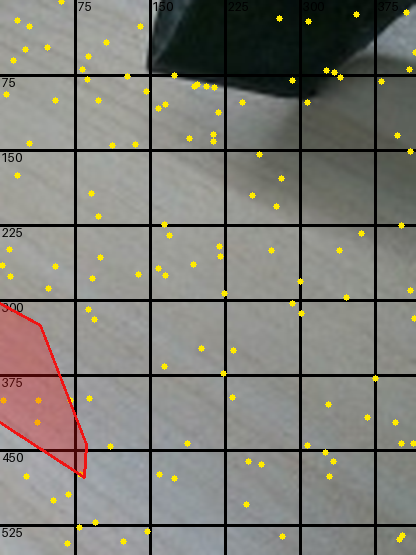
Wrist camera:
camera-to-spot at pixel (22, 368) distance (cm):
12.3
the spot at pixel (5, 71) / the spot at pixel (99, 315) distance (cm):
4.7
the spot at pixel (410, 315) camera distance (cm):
10.1
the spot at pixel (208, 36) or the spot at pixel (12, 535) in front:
spot at pixel (208, 36)
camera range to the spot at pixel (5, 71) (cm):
13.7
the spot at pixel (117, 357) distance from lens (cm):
11.7
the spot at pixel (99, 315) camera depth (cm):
11.9
